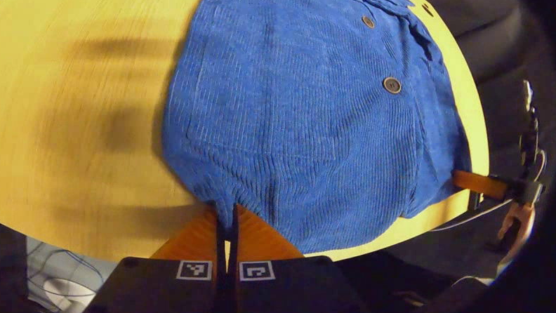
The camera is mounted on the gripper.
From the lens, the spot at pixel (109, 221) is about thirteen centimetres away.
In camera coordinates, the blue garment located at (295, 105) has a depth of eighteen centimetres.
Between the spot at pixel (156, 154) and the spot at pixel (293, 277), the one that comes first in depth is the spot at pixel (293, 277).
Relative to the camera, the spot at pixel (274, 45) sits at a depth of eighteen centimetres.
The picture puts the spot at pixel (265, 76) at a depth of seventeen centimetres.
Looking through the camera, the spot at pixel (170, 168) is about fifteen centimetres away.
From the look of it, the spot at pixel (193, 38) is fifteen centimetres from the camera.
